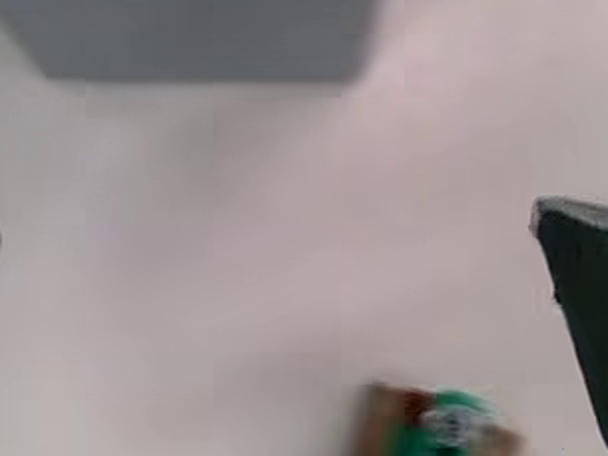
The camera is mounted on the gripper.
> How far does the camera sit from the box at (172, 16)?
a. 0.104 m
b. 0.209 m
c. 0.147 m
c. 0.147 m
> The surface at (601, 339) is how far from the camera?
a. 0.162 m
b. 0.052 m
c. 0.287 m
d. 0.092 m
d. 0.092 m
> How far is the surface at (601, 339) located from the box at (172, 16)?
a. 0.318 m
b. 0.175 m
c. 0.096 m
c. 0.096 m
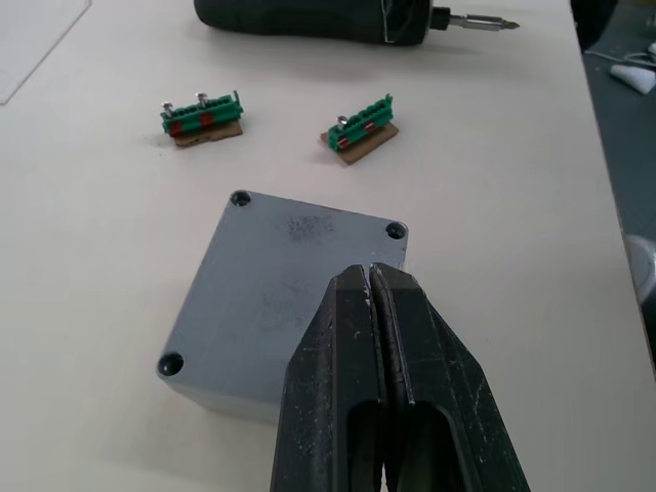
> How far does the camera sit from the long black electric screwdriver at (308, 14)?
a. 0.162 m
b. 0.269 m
b. 0.269 m
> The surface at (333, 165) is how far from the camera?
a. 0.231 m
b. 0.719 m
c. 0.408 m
a. 0.231 m
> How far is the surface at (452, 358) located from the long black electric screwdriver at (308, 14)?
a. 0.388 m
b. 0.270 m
b. 0.270 m
